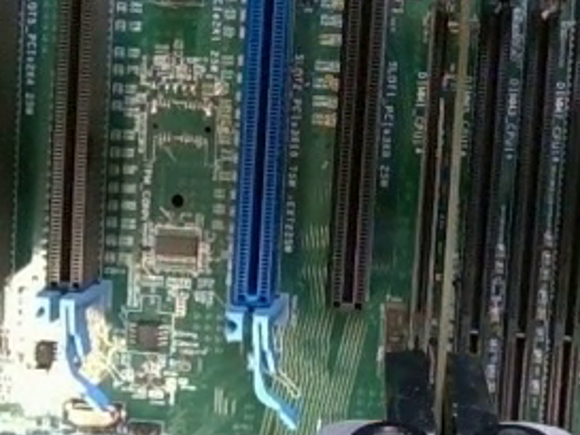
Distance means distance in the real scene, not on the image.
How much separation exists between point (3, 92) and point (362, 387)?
10.2 cm

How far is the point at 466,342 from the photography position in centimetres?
18.5

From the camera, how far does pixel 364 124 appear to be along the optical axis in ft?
0.584

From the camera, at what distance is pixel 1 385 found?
0.201 metres

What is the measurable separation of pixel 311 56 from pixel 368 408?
3.14 inches

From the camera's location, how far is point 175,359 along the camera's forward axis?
19.5 centimetres

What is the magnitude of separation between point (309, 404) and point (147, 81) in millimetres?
81

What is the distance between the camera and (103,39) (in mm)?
184

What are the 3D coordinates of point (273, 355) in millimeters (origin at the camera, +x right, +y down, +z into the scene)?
(-3, 29, 183)

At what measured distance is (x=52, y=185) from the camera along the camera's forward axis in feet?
0.608

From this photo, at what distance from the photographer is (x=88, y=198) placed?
0.185 meters

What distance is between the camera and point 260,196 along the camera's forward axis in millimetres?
180

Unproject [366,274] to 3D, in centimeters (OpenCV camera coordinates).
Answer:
(1.7, 1.2, 18.2)

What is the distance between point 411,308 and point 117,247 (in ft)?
0.220

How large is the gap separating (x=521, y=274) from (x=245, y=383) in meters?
0.066

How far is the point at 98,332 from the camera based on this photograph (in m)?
0.196

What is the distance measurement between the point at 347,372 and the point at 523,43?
0.271 ft

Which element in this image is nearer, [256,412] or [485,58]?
[485,58]

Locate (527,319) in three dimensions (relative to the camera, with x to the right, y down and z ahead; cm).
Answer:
(5.2, 2.2, 18.2)
